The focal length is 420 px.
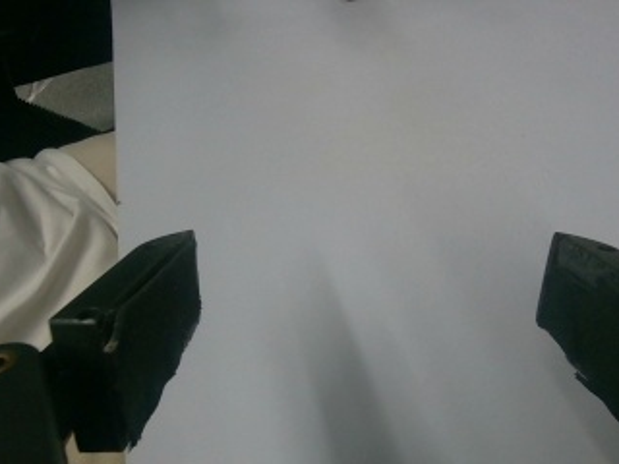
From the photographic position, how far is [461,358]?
6.07 inches

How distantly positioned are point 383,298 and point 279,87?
0.167m

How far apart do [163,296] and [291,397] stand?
9.9 cm

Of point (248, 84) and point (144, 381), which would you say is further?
point (248, 84)

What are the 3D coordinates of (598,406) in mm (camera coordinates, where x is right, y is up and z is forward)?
(97, -59, 136)

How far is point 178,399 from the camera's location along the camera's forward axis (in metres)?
0.168

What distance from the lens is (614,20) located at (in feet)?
0.833

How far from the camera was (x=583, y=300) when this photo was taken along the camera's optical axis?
78mm

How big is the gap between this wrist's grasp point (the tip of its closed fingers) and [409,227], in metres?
0.088

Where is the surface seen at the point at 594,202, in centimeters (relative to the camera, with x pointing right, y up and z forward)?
(12.7, 1.3, 18.1)

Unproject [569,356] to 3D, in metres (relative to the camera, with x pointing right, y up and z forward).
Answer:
(0.053, -0.025, 0.082)

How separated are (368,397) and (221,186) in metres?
0.136

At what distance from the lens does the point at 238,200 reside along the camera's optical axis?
0.225 metres

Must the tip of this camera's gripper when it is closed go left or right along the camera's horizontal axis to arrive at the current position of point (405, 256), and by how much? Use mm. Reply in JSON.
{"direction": "right", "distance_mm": 29}

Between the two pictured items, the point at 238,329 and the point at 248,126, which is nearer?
the point at 238,329

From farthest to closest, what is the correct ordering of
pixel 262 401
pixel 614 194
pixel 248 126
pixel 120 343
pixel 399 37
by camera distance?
pixel 399 37
pixel 248 126
pixel 614 194
pixel 262 401
pixel 120 343

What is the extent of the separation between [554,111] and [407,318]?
144mm

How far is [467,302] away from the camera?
0.546 ft

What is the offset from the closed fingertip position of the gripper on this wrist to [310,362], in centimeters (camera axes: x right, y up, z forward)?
(-1.3, -4.5, 5.3)

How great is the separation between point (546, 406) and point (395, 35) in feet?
0.807

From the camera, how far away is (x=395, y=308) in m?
0.171

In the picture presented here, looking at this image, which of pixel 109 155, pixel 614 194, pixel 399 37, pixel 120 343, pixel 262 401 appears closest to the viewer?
pixel 120 343

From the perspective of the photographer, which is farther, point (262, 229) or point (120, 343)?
point (262, 229)

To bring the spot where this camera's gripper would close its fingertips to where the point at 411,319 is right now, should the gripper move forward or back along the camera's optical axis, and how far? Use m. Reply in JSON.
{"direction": "forward", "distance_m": 0.055}

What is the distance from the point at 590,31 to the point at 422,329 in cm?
22.5

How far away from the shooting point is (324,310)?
0.177 meters

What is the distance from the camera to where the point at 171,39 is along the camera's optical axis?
0.345 metres
